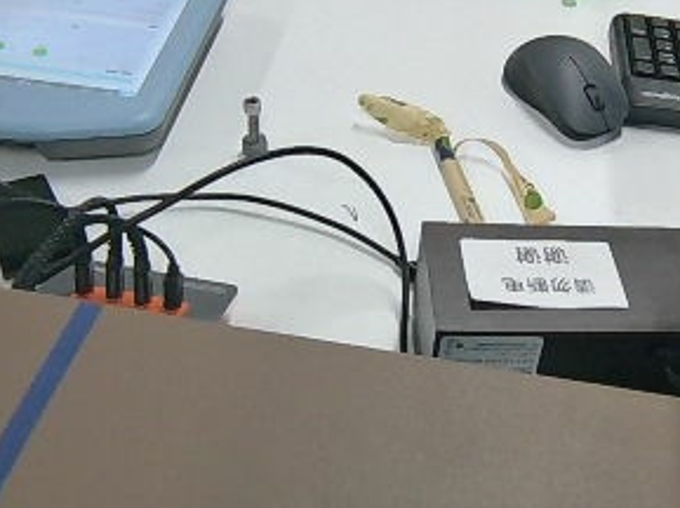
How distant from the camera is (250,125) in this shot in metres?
0.69

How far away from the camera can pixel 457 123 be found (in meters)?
0.75

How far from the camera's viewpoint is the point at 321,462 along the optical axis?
404 millimetres

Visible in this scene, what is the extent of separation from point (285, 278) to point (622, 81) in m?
0.32

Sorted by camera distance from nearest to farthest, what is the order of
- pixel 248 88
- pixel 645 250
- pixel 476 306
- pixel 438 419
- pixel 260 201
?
pixel 438 419 < pixel 476 306 < pixel 645 250 < pixel 260 201 < pixel 248 88

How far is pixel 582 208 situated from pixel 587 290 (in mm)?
167

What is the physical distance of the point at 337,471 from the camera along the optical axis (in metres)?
0.40

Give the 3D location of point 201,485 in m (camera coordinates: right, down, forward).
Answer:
(-0.048, 0.082, 0.395)

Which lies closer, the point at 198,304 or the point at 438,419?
the point at 438,419

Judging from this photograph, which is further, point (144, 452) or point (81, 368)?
point (81, 368)

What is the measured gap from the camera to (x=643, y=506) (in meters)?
0.39

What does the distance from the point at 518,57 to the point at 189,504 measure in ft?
1.59

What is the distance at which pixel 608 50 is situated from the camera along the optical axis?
0.83 meters

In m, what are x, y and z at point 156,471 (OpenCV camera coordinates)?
(-0.064, 0.077, 0.399)

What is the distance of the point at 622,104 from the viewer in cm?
74.5

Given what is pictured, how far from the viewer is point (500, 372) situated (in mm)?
439

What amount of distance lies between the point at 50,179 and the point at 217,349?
0.909 ft

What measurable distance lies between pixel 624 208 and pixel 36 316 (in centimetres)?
38.7

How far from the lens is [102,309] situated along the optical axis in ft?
1.50

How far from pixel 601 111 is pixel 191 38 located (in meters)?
0.28

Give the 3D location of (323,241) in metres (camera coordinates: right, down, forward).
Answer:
(-0.009, -0.008, 0.652)

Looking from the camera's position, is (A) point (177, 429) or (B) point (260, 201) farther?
(B) point (260, 201)

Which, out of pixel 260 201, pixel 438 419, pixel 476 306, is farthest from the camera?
pixel 260 201
